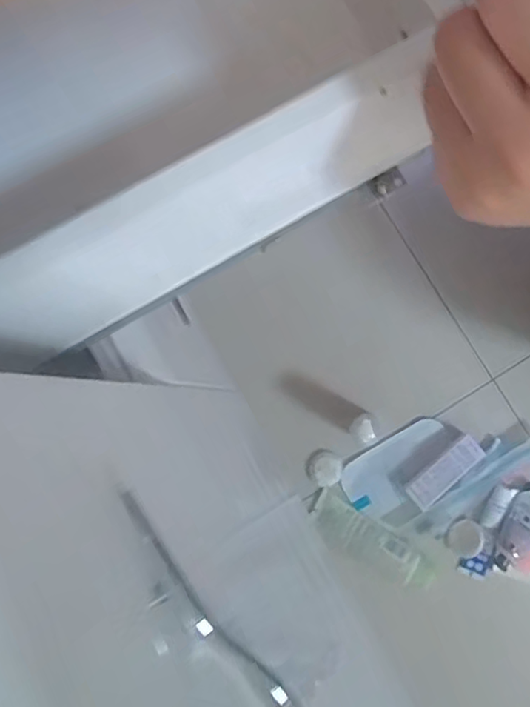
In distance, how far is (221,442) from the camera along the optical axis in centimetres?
71.6

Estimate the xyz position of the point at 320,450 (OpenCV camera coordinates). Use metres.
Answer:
(0.074, 0.115, 0.715)

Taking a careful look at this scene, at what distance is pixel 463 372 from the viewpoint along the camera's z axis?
69.4 cm

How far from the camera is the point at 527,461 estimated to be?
657 mm

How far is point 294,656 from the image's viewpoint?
68.1 cm

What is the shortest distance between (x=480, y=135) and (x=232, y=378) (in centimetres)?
58.2

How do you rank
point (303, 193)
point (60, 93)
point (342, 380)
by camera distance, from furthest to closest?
point (342, 380) > point (60, 93) > point (303, 193)

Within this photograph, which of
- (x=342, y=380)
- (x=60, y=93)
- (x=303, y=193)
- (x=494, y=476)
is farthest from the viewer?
(x=342, y=380)

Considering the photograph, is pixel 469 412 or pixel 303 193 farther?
pixel 469 412

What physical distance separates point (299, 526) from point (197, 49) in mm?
553

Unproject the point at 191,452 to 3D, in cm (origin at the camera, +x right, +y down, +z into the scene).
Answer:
(-7.7, 11.0, 71.1)

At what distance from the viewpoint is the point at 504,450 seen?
25.90 inches

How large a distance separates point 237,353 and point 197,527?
0.20 m

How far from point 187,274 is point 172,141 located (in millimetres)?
70

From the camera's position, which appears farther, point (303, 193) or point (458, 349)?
point (458, 349)

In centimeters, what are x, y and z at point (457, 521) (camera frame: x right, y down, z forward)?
(23.1, 19.6, 66.8)

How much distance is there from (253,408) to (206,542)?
0.16m

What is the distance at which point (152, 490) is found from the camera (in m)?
0.70

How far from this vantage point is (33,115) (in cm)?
30.2

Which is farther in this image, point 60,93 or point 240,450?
point 240,450

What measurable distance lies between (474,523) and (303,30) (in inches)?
22.92

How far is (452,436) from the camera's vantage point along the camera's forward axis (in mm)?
685

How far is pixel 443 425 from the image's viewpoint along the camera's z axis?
2.261ft
